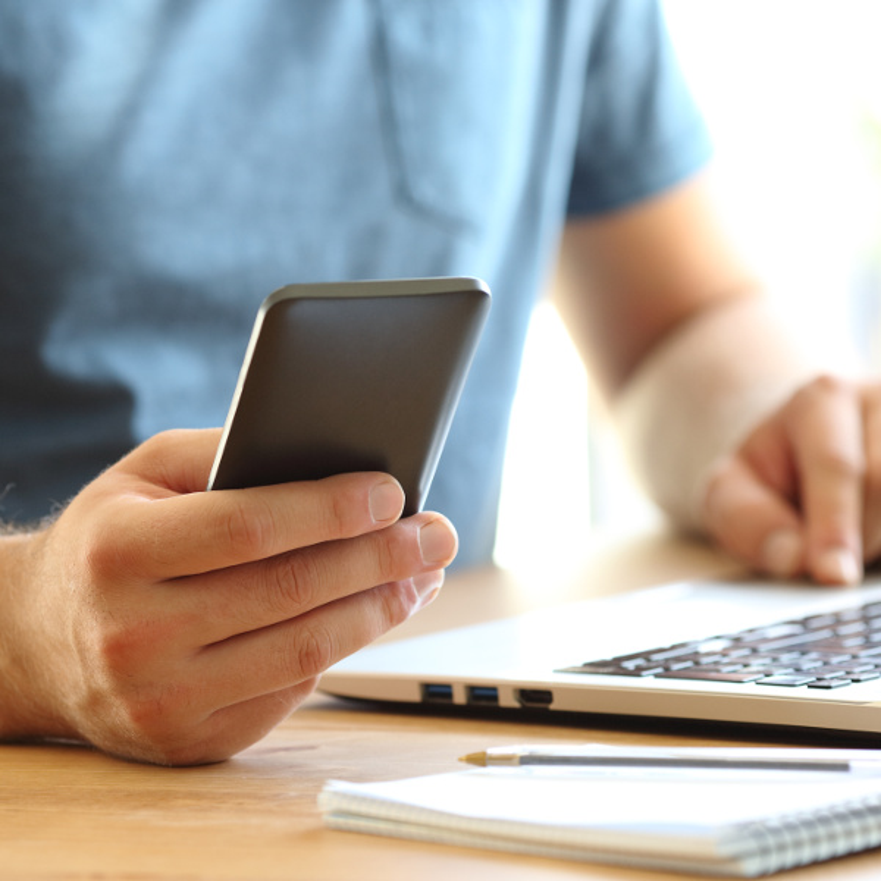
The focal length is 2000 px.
<question>please estimate depth for the smartphone near (353,381)
Tell me briefly.</question>
<answer>I'd estimate 54.6 cm.</answer>
<question>Give the depth of the spot at pixel (363,410) relative to the camera. Tell me briefly.</question>
<answer>The spot at pixel (363,410) sits about 55.4 cm away.</answer>
<question>From the camera, how far is the spot at pixel (366,621)? Tell me briefly.</question>
<answer>Looks like 58.9 cm.</answer>
<question>camera to the spot at pixel (18,592) distance pls
Tell me briefly.</question>
<answer>It's 62.0 cm away.</answer>
<question>Give the depth of the spot at pixel (808,704) relative to the camera. Tell me briefly.</question>
<answer>Roughly 59.4 cm from the viewpoint.</answer>
